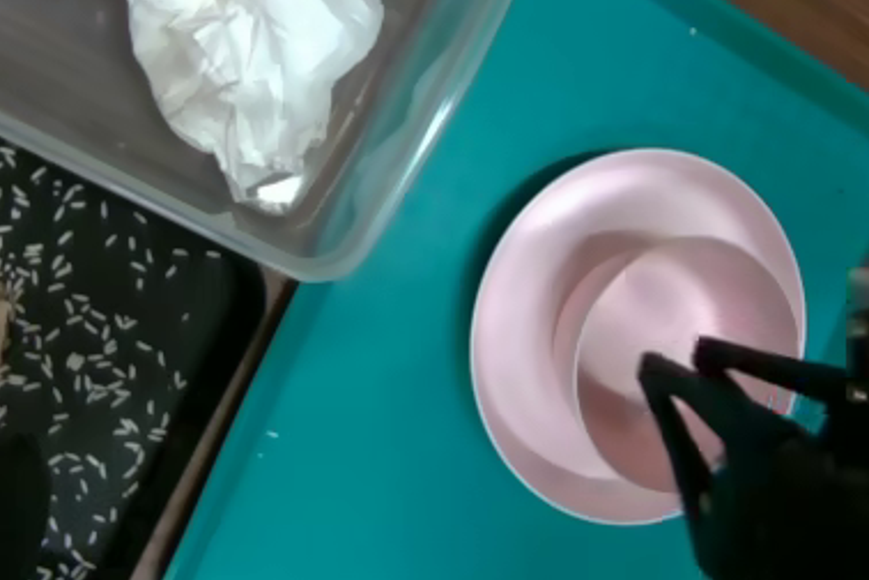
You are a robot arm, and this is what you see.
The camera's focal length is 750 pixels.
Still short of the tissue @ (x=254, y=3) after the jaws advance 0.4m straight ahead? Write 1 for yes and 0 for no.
0
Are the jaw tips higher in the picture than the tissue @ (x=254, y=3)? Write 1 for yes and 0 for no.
0.
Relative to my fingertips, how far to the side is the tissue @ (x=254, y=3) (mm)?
It comes to 62mm left.
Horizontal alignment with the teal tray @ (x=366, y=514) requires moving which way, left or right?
Left, judging by the image.
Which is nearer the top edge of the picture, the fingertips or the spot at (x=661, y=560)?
The fingertips are nearer the top of the picture than the spot at (x=661, y=560).
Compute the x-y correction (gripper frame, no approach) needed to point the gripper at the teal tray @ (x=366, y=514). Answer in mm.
Move 20mm left and 220mm down.
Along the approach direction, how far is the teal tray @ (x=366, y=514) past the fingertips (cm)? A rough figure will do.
19cm or so.
